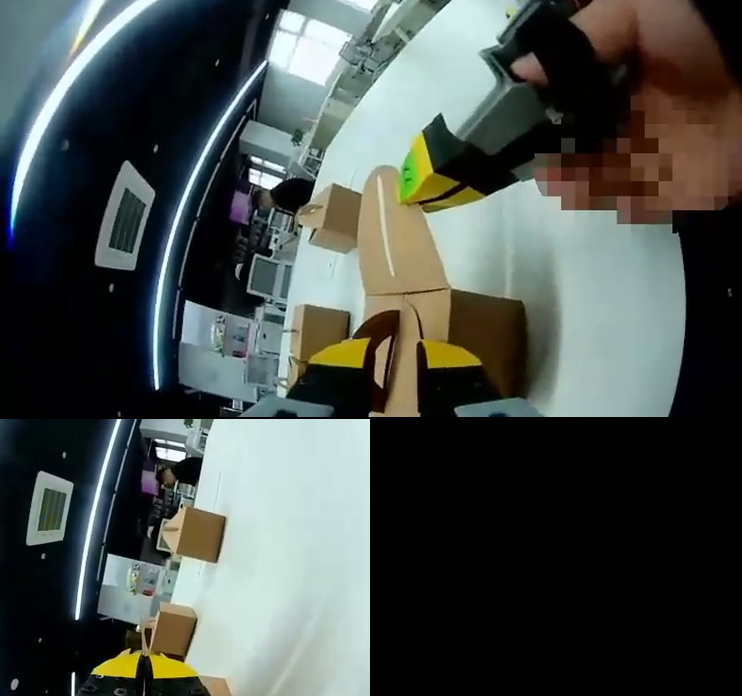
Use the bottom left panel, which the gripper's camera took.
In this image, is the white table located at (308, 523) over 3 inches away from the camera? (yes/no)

yes

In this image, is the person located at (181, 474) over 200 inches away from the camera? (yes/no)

no

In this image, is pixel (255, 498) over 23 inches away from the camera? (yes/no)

no

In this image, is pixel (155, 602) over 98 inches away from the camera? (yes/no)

yes

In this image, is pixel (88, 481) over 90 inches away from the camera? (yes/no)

yes

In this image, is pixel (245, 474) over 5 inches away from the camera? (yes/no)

yes

